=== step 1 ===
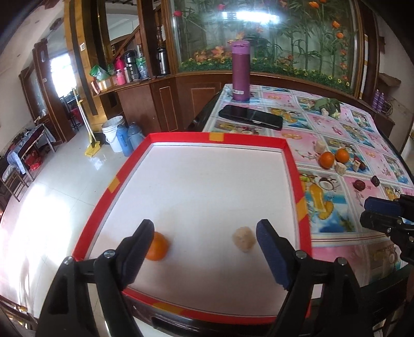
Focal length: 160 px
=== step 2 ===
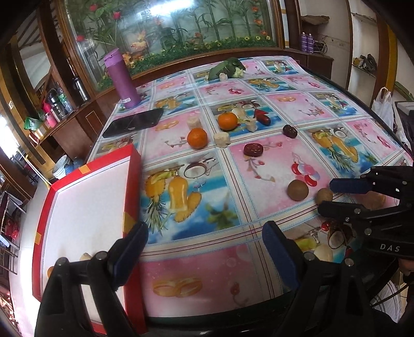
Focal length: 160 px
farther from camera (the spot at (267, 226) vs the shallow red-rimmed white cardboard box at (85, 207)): the shallow red-rimmed white cardboard box at (85, 207)
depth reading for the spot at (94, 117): 114.0 cm
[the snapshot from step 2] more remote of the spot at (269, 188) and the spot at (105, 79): the spot at (105, 79)
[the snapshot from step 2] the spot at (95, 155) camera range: 31.5 cm
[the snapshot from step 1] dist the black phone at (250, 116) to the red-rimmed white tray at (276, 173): 20.6 cm
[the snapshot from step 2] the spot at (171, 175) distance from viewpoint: 23.3 cm
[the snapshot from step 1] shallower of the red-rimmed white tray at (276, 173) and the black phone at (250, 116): the red-rimmed white tray
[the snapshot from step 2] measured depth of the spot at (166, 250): 16.1 cm
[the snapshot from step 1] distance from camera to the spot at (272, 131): 34.8 cm
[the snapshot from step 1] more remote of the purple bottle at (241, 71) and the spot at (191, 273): the purple bottle at (241, 71)
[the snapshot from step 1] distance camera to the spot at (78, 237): 96.8 cm
